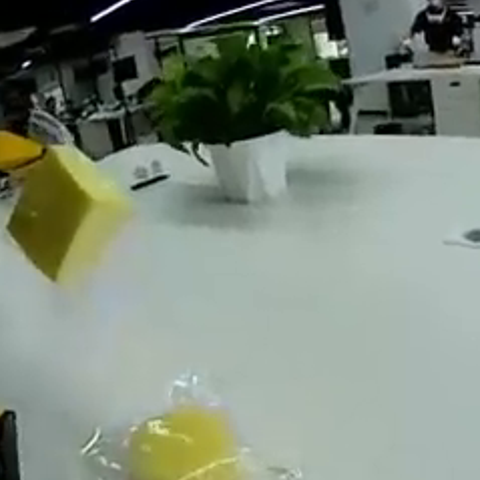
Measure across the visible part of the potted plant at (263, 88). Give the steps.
True size ≈ 25.5 cm
Edges: (209, 150), (298, 49)
Apparent size = √((298 − 209)² + (150 − 49)²) = 135 px
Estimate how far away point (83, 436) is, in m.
0.32
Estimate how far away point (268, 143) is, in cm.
77.6
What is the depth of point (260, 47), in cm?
71.5
